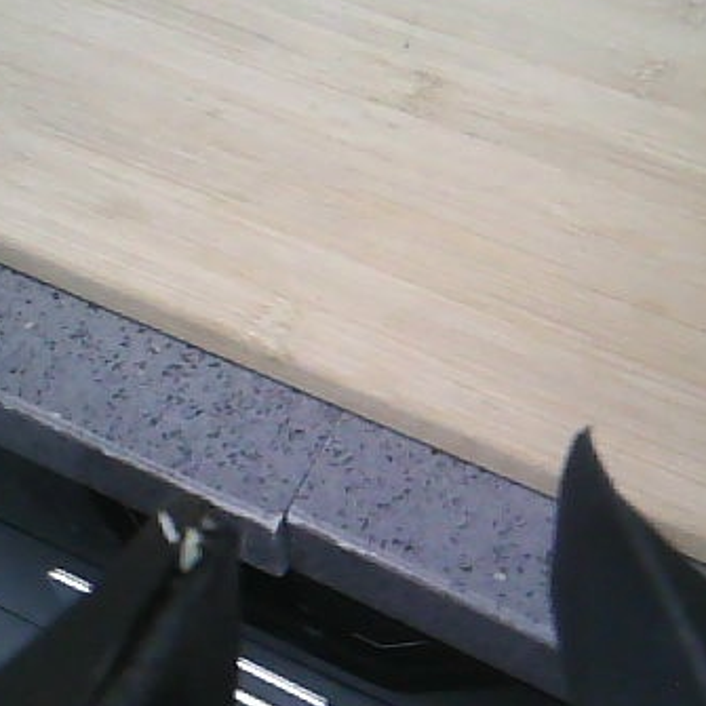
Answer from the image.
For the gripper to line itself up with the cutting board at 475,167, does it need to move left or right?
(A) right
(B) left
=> (A) right
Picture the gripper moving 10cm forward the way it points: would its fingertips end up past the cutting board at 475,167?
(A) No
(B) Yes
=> (A) No
